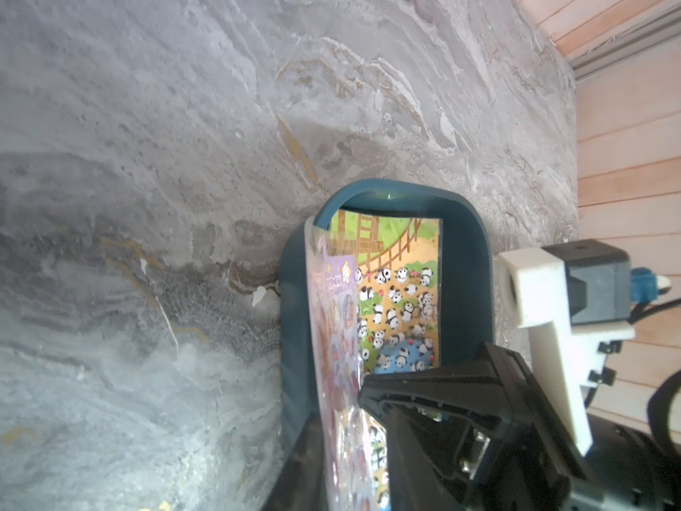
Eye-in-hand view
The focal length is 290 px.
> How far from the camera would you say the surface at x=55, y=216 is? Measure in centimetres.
Estimated at 13.6 cm.
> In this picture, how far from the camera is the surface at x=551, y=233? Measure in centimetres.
The surface at x=551, y=233 sits about 44.4 cm away.
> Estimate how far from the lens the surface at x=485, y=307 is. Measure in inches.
Depth: 8.5 in.
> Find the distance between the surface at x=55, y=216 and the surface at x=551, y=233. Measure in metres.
About 0.560 m.
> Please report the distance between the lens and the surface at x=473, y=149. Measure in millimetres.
The camera is 324 mm from the surface at x=473, y=149.
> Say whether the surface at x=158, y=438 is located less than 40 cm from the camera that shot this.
Yep
